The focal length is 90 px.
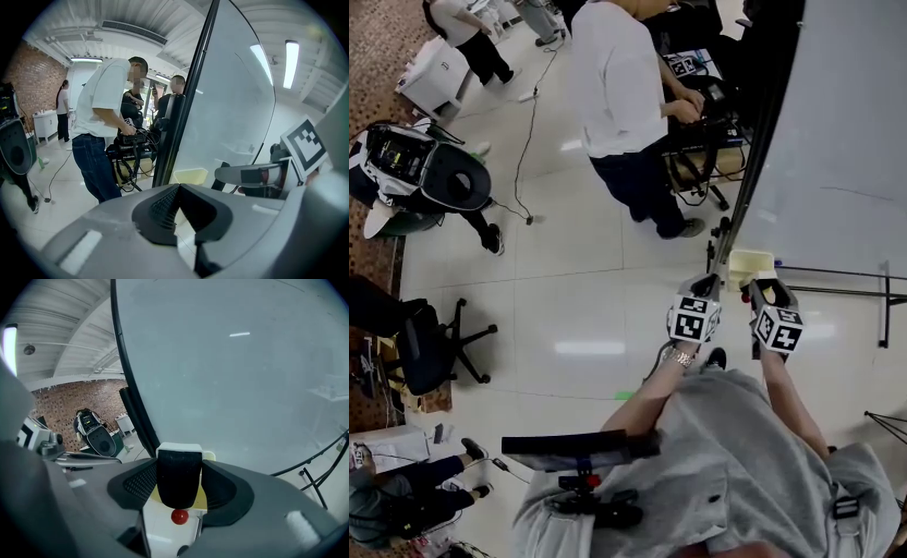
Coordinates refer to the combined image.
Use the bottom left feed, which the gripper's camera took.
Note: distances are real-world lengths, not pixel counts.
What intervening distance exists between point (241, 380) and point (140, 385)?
0.162 metres

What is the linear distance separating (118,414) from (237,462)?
393.5 cm

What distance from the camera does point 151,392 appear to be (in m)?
0.150

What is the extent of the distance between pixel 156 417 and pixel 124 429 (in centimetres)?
356.0

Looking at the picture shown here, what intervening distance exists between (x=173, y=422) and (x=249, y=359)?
15.9 cm

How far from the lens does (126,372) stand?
14.4 cm

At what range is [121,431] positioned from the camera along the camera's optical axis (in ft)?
10.441

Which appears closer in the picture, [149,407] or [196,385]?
[196,385]

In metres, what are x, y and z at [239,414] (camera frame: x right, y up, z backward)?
(0.102, 0.007, -0.118)

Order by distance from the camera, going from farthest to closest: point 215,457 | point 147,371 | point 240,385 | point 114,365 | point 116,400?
1. point 116,400
2. point 114,365
3. point 215,457
4. point 147,371
5. point 240,385

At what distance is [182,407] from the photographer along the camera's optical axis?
0.145 metres

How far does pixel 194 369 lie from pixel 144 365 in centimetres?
8.3

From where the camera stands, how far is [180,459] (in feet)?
0.285

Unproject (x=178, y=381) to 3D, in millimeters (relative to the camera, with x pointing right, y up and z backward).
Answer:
(6, 57, -128)

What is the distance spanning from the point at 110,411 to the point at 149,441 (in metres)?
3.640

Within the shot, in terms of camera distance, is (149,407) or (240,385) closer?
(240,385)

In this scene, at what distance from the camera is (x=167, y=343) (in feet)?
0.353

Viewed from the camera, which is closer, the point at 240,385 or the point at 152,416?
the point at 240,385

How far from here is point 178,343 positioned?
104mm

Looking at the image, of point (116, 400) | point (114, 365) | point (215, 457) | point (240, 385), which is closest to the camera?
point (240, 385)

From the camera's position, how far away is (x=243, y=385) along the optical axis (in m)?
0.099

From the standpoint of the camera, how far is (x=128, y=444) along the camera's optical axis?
8.079 feet

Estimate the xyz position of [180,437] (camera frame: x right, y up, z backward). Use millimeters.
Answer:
(11, -38, -172)
